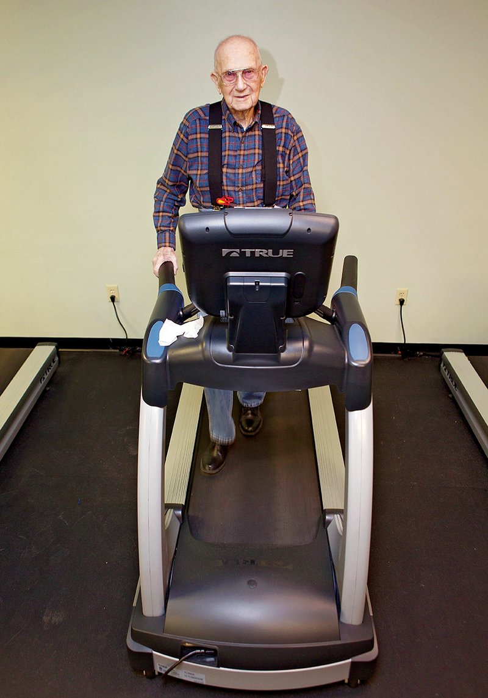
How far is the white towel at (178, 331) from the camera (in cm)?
119.3
